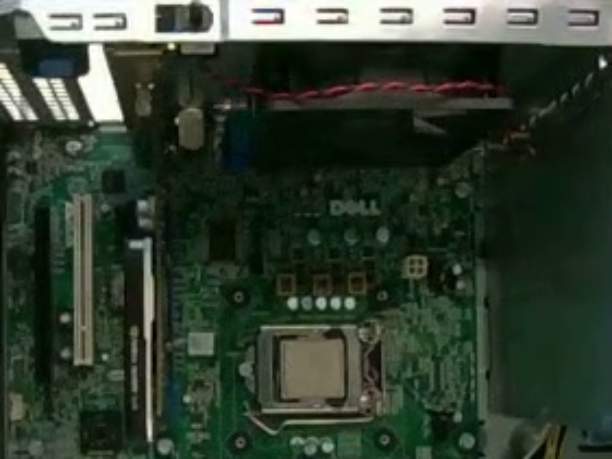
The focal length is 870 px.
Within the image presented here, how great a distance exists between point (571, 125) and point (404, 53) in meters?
0.096

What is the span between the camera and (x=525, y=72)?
35.1 centimetres

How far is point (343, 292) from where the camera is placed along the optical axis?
0.452m

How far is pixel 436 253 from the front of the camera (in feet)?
1.519

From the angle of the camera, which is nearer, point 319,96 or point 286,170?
point 319,96

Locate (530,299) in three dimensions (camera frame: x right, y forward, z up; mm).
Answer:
(103, 413, -33)

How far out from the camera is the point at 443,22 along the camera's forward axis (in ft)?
1.030

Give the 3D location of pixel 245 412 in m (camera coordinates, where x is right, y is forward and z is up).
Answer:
(-0.031, 0.434, -0.093)

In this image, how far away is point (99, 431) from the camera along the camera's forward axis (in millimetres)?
422

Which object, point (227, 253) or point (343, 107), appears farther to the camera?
point (227, 253)

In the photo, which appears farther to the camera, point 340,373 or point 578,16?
point 340,373

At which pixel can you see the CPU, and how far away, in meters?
(310, 366), 0.439 meters

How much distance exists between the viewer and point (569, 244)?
373 millimetres

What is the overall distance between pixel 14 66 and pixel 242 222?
145 millimetres

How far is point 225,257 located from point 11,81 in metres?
0.137

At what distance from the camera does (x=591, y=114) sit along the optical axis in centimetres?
35.6

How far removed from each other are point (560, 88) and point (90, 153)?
227 millimetres

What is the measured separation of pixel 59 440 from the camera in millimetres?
420
